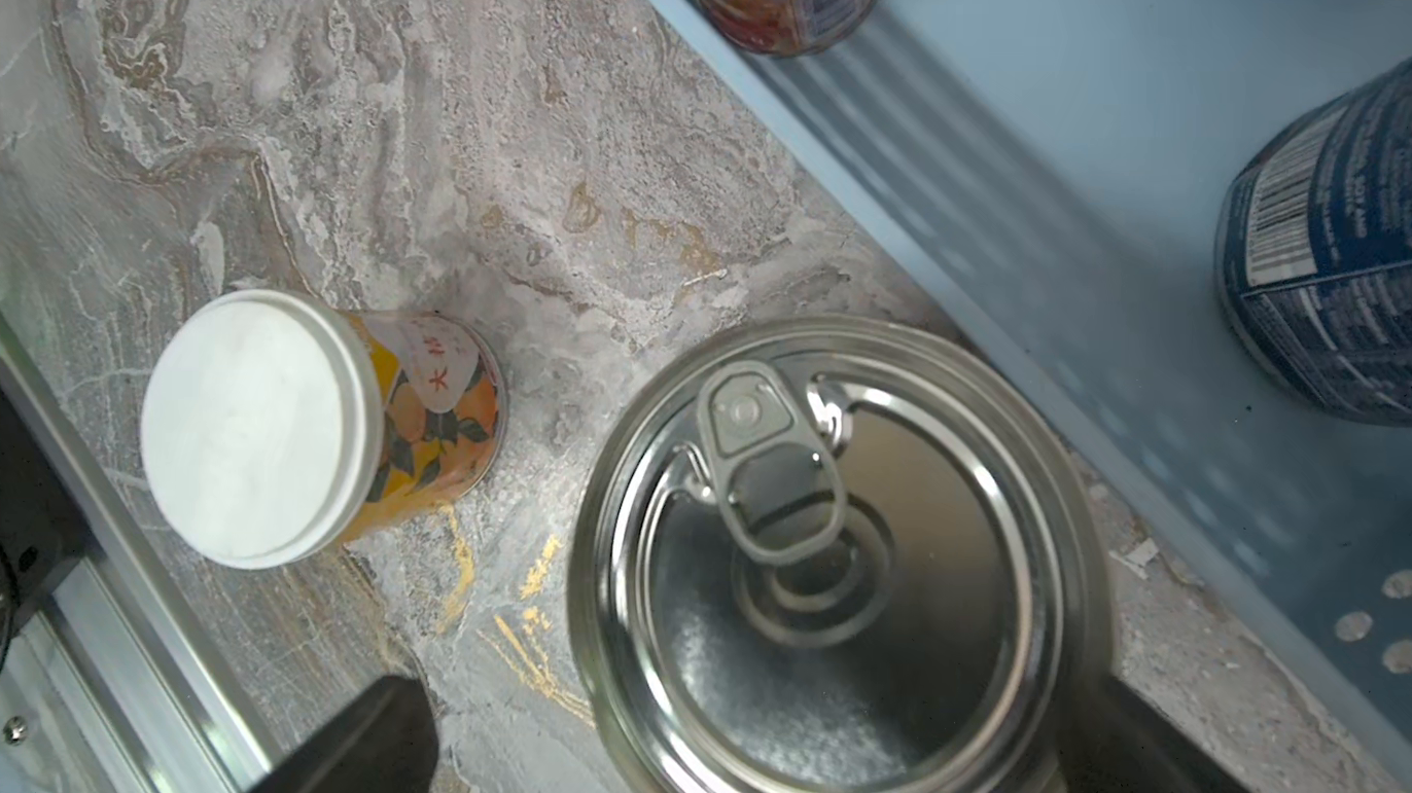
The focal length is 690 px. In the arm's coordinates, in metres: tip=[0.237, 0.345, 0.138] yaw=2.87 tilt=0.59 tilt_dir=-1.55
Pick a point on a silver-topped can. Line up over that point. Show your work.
Silver-topped can: pixel (836, 607)
Going straight down, the gripper lands at: (781, 661)
Offset right in the picture ~ 0.009 m
Offset up in the picture ~ 0.008 m
Picture right, in the arm's axes = (cos(yaw), sin(yaw)) = (cos(2.87), sin(2.87)) = (-0.963, 0.268)
Picture up, in the arm's axes = (-sin(yaw), cos(yaw)) = (-0.268, -0.963)
Move = offset right * picture right + offset up * picture up = 0.009 * (-0.963, 0.268) + 0.008 * (-0.268, -0.963) = (-0.011, -0.005) m
Goal = tip + move = (0.237, 0.345) + (-0.011, -0.005) = (0.226, 0.340) m
Distance to move = sqrt((-0.011)**2 + (-0.005)**2) = 0.012 m
Lined up already (within 0.02 m)? 0.012 < 0.02, so yes
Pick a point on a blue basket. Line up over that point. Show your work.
Blue basket: pixel (1034, 62)
Going straight down, the gripper lands at: (781, 661)
Offset right in the picture ~ 0.063 m
Offset up in the picture ~ 0.136 m
Picture right, in the arm's axes = (cos(yaw), sin(yaw)) = (cos(2.87), sin(2.87)) = (-0.963, 0.268)
Picture up, in the arm's axes = (-sin(yaw), cos(yaw)) = (-0.268, -0.963)
Move = offset right * picture right + offset up * picture up = 0.063 * (-0.963, 0.268) + 0.136 * (-0.268, -0.963) = (-0.097, -0.114) m
Goal = tip + move = (0.237, 0.345) + (-0.097, -0.114) = (0.140, 0.231) m
Distance to move = sqrt((-0.097)**2 + (-0.114)**2) = 0.150 m
Lined up already (within 0.02 m)? 0.150 >= 0.02, so no
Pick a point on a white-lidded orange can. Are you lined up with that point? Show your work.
White-lidded orange can: pixel (262, 425)
Going straight down, the gripper lands at: (781, 661)
Offset right in the picture ~ -0.136 m
Offset up in the picture ~ 0.032 m
Picture right, in the arm's axes = (cos(yaw), sin(yaw)) = (cos(2.87), sin(2.87)) = (-0.963, 0.268)
Picture up, in the arm's axes = (-sin(yaw), cos(yaw)) = (-0.268, -0.963)
Move = offset right * picture right + offset up * picture up = -0.136 * (-0.963, 0.268) + 0.032 * (-0.268, -0.963) = (0.122, -0.067) m
Goal = tip + move = (0.237, 0.345) + (0.122, -0.067) = (0.359, 0.278) m
Distance to move = sqrt(0.122**2 + (-0.067)**2) = 0.139 m
Lined up (within 0.02 m)? 0.139 >= 0.02, so no
